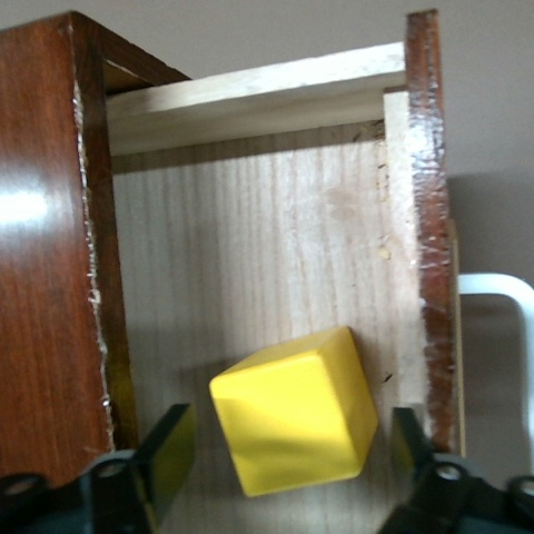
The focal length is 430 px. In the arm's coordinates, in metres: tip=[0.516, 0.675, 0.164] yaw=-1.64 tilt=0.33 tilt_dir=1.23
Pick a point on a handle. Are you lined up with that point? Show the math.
Handle: pixel (480, 283)
Spot straight below the gripper: (297, 425)
Gap right in the image ~ 0.066 m
Gap up in the image ~ 0.054 m
Image right, in the arm's axes = (cos(yaw), sin(yaw)) = (cos(-1.64), sin(-1.64)) = (-0.069, -0.998)
Image up, in the arm's axes = (-sin(yaw), cos(yaw)) = (0.998, -0.069)
Move = gap right * image right + gap up * image up = 0.066 * (-0.069, -0.998) + 0.054 * (0.998, -0.069) = (0.049, -0.070) m
Target = tip + move = (0.516, 0.675) + (0.049, -0.070) = (0.565, 0.605) m
Length of the move = sqrt(0.049**2 + (-0.070)**2) = 0.085 m
Lined up (within 0.02 m)? 0.085 >= 0.02, so no
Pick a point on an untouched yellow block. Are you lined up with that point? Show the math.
Untouched yellow block: pixel (294, 405)
Spot straight below the gripper: (297, 425)
Gap right in the image ~ 0.003 m
Gap up in the image ~ 0.011 m
Image right, in the arm's axes = (cos(yaw), sin(yaw)) = (cos(-1.64), sin(-1.64)) = (-0.069, -0.998)
Image up, in the arm's axes = (-sin(yaw), cos(yaw)) = (0.998, -0.069)
Move = gap right * image right + gap up * image up = 0.003 * (-0.069, -0.998) + 0.011 * (0.998, -0.069) = (0.011, -0.004) m
Target = tip + move = (0.516, 0.675) + (0.011, -0.004) = (0.527, 0.671) m
Length of the move = sqrt(0.011**2 + (-0.004)**2) = 0.012 m
Lined up (within 0.02 m)? 0.012 < 0.02, so yes
